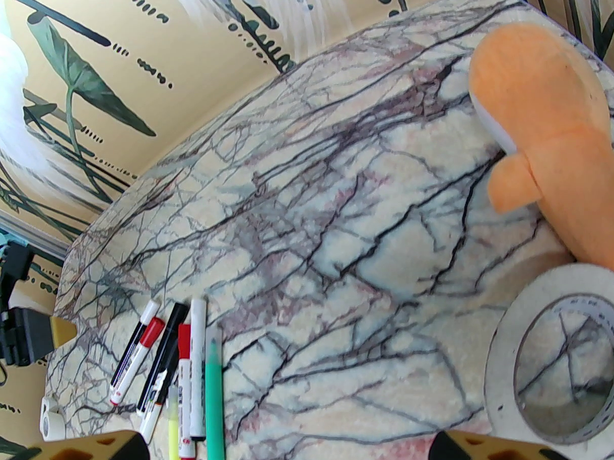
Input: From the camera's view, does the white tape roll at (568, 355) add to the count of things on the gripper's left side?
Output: no
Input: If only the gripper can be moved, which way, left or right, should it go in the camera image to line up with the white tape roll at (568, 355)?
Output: right
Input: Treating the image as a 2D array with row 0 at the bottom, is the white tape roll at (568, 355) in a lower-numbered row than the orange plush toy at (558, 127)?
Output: yes
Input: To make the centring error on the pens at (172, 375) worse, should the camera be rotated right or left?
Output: right
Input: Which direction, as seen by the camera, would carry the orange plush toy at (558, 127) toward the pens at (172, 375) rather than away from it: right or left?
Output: left
